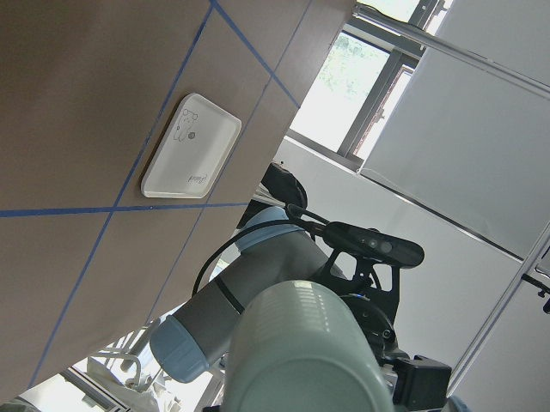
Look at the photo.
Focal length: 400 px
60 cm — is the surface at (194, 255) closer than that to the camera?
No.
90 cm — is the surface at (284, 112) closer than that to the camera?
No.
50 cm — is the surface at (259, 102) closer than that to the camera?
No.
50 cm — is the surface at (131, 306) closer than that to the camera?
No.
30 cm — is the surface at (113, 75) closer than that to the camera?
No.
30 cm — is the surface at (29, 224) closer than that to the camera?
No.
